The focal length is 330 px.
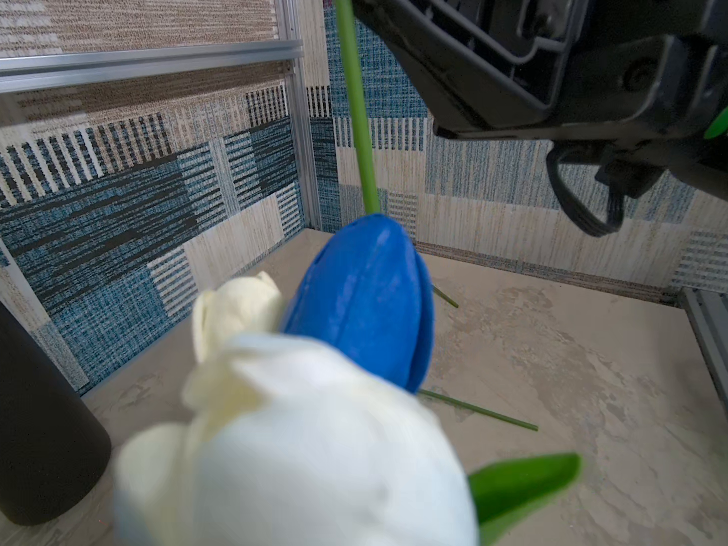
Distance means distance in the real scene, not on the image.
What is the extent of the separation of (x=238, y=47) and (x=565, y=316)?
660mm

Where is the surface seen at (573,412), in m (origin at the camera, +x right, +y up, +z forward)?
(0.240, -0.149, 0.423)

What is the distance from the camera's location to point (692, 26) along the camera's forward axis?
91 millimetres

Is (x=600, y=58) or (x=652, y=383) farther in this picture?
(x=652, y=383)

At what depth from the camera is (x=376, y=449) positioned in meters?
0.047

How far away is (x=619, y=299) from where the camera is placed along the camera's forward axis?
0.581m

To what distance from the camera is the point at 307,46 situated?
668mm

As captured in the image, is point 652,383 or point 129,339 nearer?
point 652,383

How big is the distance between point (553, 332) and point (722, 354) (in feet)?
0.635

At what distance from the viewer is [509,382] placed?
456 millimetres

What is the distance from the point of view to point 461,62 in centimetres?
10.0

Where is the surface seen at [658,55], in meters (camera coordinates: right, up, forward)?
(0.074, 0.052, 0.090)

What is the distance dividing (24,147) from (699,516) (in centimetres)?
78.0

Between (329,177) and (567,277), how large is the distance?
1.756 ft

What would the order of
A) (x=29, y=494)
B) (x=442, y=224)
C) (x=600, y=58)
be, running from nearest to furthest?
1. (x=600, y=58)
2. (x=29, y=494)
3. (x=442, y=224)

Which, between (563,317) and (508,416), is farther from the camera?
(563,317)

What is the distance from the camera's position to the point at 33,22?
0.333m

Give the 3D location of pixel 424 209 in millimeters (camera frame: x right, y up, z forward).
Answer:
(125, 132, 738)

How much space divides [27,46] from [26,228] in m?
0.200

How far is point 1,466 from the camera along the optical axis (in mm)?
281

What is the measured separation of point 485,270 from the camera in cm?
66.1

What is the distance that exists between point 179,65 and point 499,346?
23.35 inches

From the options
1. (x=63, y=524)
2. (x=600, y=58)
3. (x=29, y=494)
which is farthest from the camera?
(x=63, y=524)
